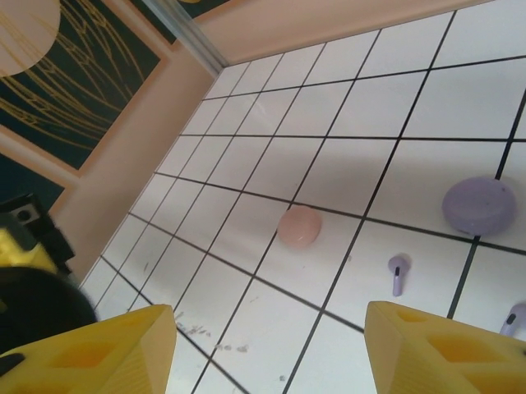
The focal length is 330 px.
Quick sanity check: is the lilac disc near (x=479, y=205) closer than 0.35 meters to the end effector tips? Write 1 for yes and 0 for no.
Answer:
1
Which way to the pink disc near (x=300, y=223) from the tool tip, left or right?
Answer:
right
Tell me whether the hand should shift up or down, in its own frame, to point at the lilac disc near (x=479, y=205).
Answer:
down
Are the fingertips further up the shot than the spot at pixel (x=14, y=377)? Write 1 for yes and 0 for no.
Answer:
1
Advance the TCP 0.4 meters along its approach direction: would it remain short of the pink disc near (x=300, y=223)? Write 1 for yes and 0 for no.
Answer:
0
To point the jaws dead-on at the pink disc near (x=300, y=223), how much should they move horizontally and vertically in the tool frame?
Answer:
0.038 meters right, 0.107 meters down
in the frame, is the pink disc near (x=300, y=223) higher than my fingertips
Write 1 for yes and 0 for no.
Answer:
1
